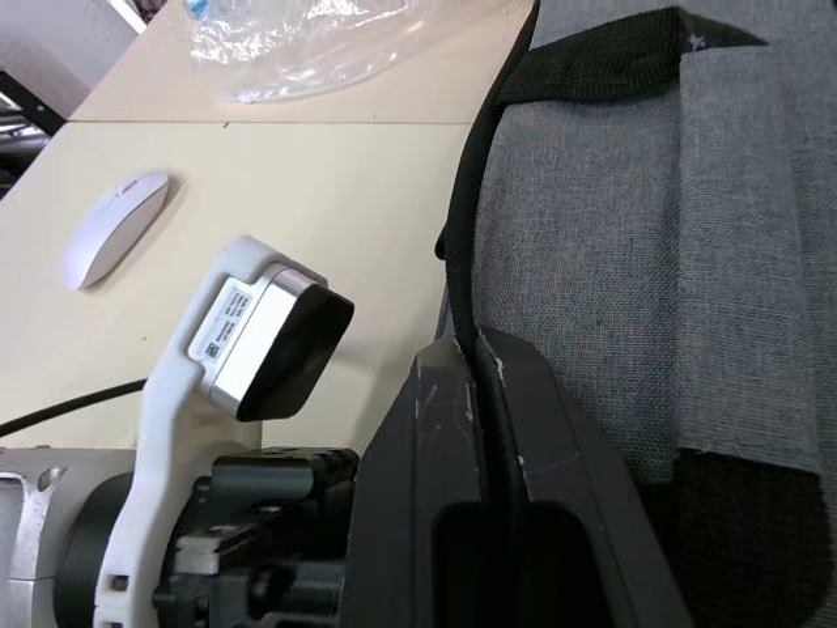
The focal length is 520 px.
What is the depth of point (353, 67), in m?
0.367
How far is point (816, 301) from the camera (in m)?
0.102
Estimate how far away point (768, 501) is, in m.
0.071
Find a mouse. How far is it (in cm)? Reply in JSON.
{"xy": [120, 216], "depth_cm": 38.3}
